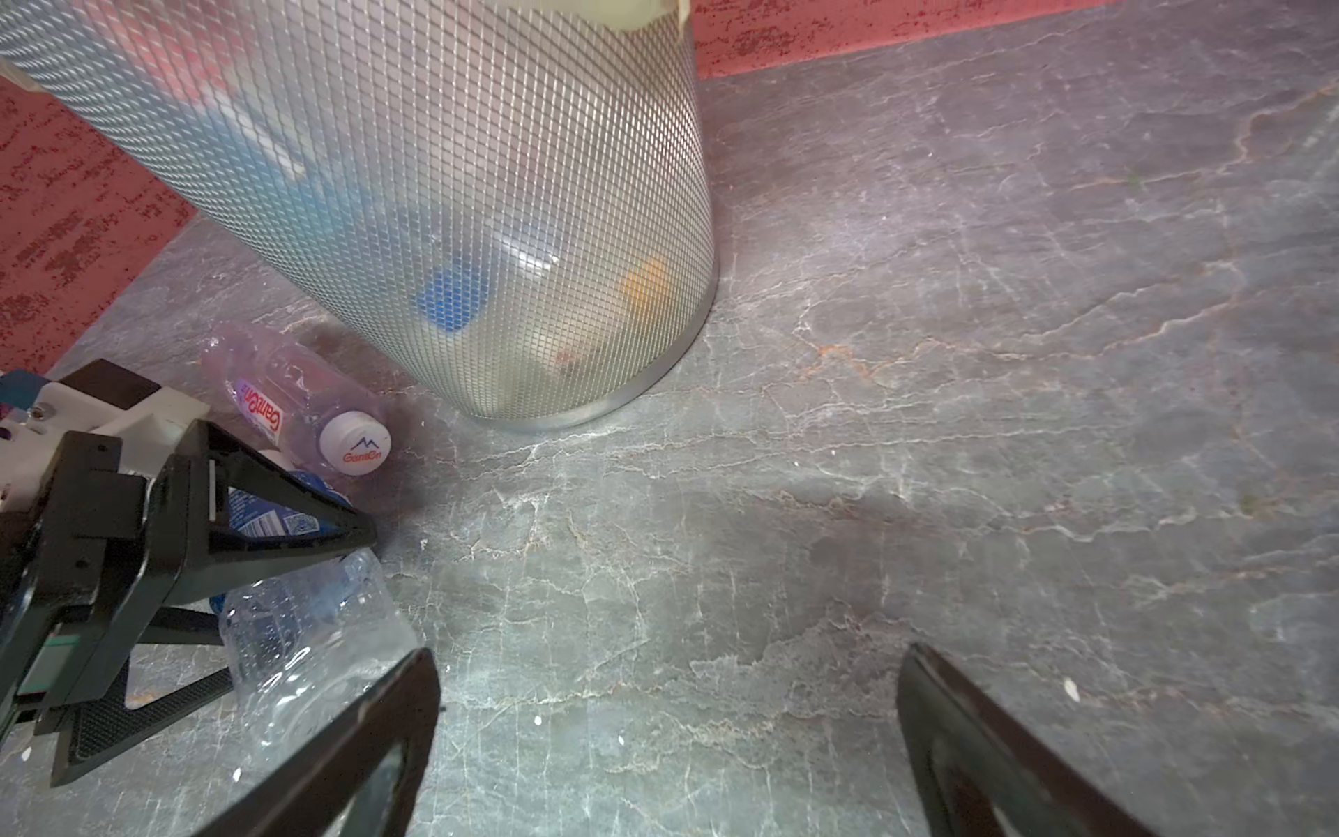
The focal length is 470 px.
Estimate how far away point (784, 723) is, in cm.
18.1
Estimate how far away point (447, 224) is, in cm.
16.8
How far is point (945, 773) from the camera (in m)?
0.08
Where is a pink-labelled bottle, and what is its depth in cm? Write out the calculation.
Location: (314, 411)
Endpoints: (267, 438), (323, 359)
Span in the image = sqrt((323 - 267)**2 + (438 - 359)**2) = 97 px
Actual span ~ 5.4 cm
Depth = focal length * actual span / span in the image = 470 * 5.4 / 97 = 26.2 cm
